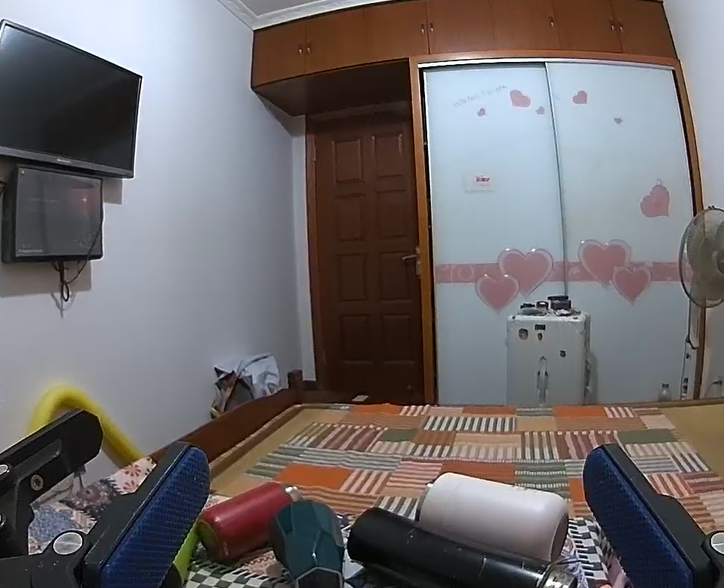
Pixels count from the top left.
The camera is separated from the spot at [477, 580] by 0.28 m.
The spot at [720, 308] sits 1.64 m from the camera.
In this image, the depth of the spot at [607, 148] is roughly 1.98 m.
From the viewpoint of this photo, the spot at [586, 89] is 1.99 m away.
